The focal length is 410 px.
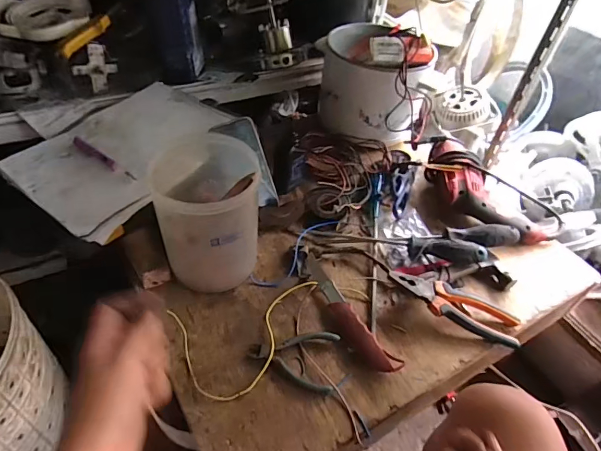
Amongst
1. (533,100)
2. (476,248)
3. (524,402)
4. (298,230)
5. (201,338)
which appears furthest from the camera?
(533,100)

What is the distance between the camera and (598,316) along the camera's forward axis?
79.4 cm

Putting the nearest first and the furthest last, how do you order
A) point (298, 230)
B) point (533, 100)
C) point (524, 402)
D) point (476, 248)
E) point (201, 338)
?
point (524, 402), point (201, 338), point (476, 248), point (298, 230), point (533, 100)

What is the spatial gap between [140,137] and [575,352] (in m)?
0.85

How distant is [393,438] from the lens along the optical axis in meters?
0.77

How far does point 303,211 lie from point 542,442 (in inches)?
17.20

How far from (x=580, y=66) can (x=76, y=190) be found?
1.17m

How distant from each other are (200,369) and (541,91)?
1.01 m

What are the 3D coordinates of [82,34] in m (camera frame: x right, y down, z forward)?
(-0.363, -0.318, 0.684)

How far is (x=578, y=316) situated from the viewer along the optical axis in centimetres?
78.2

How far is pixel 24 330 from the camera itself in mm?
478

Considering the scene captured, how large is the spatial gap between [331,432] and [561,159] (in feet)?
2.71

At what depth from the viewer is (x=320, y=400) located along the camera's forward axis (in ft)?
1.60

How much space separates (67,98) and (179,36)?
0.757 ft

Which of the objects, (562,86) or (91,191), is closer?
(91,191)

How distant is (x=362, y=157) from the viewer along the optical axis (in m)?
0.80

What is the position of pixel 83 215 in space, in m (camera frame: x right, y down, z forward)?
(-0.292, -0.013, 0.554)

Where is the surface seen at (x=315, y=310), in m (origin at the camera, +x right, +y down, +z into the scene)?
(0.022, 0.119, 0.575)

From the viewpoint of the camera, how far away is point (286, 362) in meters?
0.52

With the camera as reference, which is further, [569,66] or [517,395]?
[569,66]

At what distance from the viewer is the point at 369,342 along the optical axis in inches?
20.84

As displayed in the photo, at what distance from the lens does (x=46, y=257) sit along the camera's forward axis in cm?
91.3

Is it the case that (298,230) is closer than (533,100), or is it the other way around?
(298,230)
